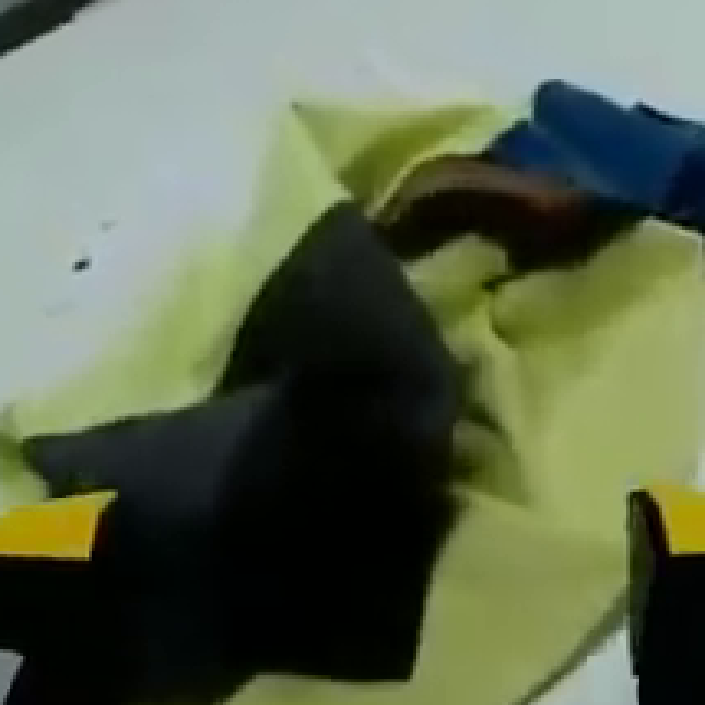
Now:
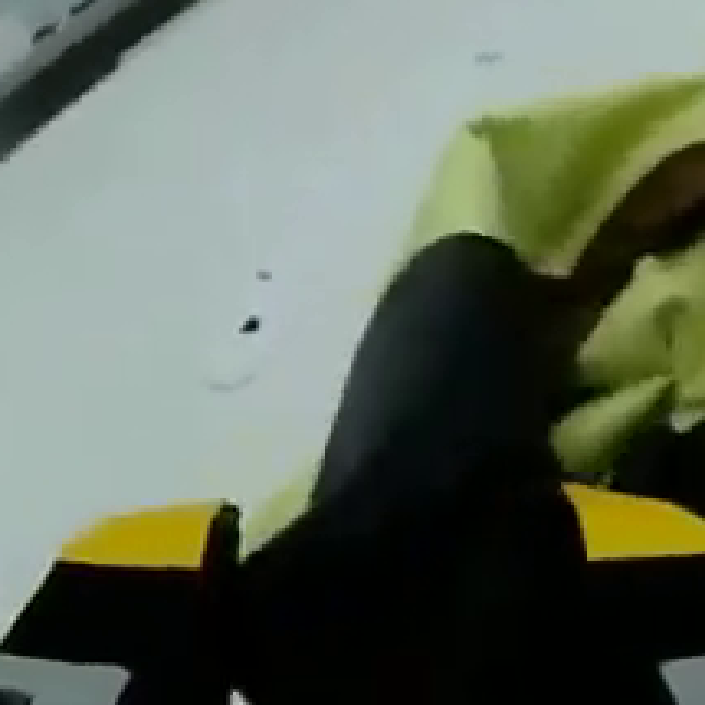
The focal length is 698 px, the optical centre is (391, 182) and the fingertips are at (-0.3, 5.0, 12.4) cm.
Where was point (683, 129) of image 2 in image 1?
[449, 143]
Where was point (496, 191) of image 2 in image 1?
[302, 173]
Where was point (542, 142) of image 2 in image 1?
[348, 136]
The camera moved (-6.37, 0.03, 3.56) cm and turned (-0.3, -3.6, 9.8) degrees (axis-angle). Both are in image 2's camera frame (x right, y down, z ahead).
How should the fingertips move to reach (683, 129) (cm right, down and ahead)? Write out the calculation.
Same point in image 1: (449, 143)
Lens distortion: too large to triangulate
Depth by eye ≈ 21.4 cm
Right of the camera ≈ 9.6 cm
Down from the camera ≈ -1.7 cm
Offset = (right, down, depth) − fingertips = (9.6, -1.7, 21.4) − (-0.3, 5.0, 12.4) = (9.9, -6.7, 9.0) cm
Would the fingertips close on that exact spot? no
